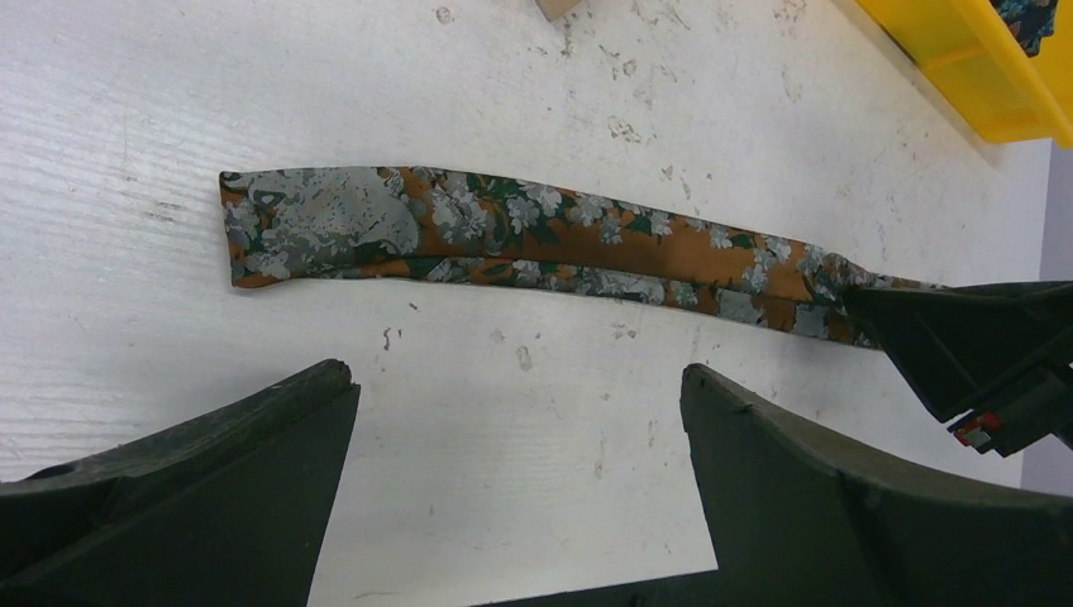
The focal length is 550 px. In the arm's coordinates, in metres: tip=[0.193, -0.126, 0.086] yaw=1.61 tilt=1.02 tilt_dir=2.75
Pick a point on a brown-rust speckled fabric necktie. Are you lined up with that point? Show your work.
Brown-rust speckled fabric necktie: at (363, 221)
Going straight down, the gripper lands at: (409, 353)
Error right in the picture ≈ -0.021 m
Error up in the picture ≈ 0.048 m
Picture right, in the arm's axes = (cos(yaw), sin(yaw)) = (cos(1.61), sin(1.61)) = (-0.039, 0.999)
Picture up, in the arm's axes = (-sin(yaw), cos(yaw)) = (-0.999, -0.039)
Move = error right × picture right + error up × picture up = -0.021 × (-0.039, 0.999) + 0.048 × (-0.999, -0.039) = (-0.047, -0.023) m
Goal = tip + move = (0.193, -0.126) + (-0.047, -0.023) = (0.146, -0.149) m
Distance to move = √((-0.047)² + (-0.023)²) = 0.052 m
Lined up (within 0.02 m)? 0.052 ≥ 0.02, so no
